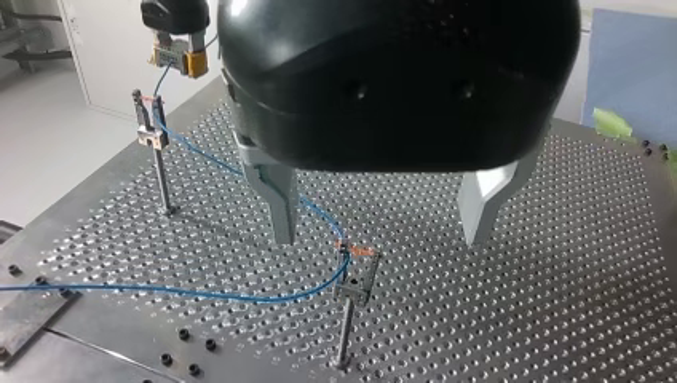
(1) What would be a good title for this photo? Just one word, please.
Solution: Cabling
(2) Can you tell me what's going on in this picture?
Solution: A dark gripper with two pale fingers hovers over a metal table full of holes, where a thin cable runs past small upright posts while another gripper hangs in the background.
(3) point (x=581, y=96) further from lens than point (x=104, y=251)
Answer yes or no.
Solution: Yes
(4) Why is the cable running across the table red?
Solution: The cable is actually blue, not red.
